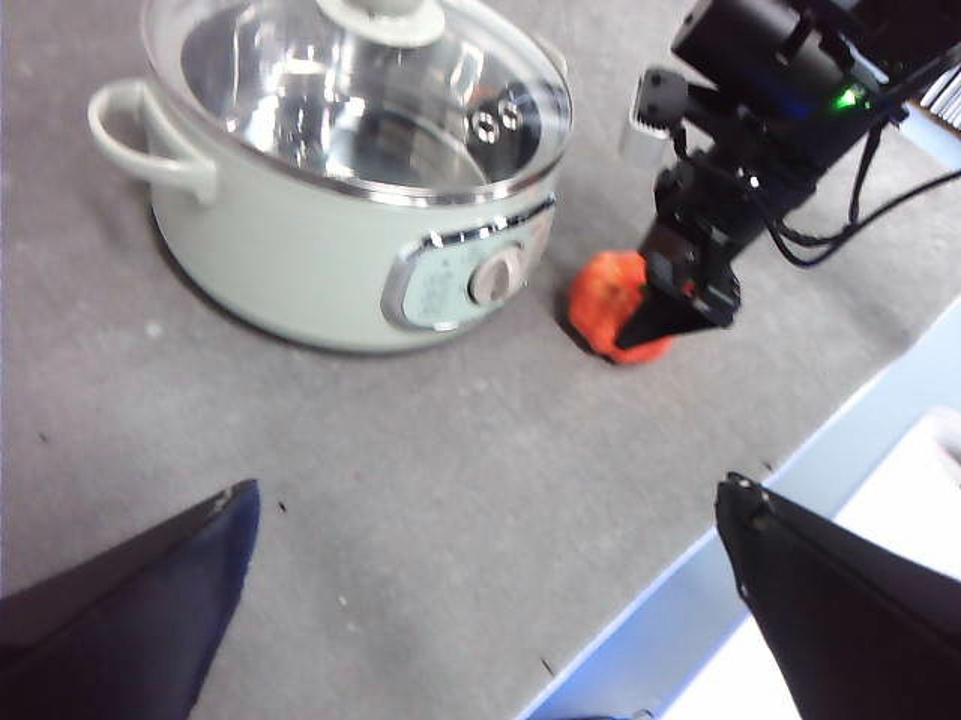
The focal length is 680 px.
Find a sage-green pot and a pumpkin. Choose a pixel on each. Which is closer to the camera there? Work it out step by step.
Sage-green pot: pixel (284, 255), depth ~ 35.5 cm
Pumpkin: pixel (608, 300), depth ~ 46.2 cm
Compare the depths: 35.5 < 46.2
Closer to the camera: sage-green pot
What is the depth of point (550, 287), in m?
0.526
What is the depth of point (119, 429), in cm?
36.7
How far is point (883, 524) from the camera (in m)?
0.451
